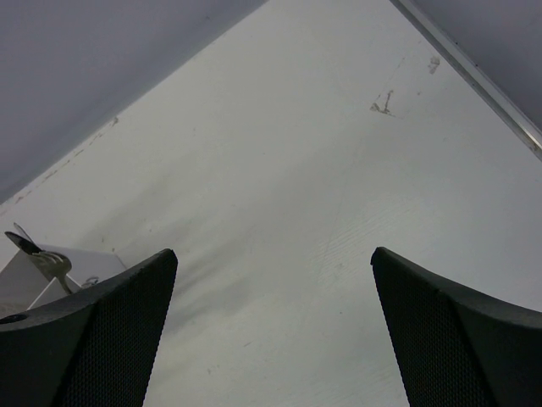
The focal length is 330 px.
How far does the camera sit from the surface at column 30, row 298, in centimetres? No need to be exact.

Roughly 41 centimetres.

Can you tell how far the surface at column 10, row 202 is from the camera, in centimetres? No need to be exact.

Roughly 59 centimetres.

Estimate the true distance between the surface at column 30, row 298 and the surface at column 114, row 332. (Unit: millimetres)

roughly 425 millimetres

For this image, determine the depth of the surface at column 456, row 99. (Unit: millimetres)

I'd estimate 402 millimetres.

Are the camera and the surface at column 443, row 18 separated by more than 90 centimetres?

nope

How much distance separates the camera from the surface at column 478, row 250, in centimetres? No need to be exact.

Its depth is about 36 centimetres.

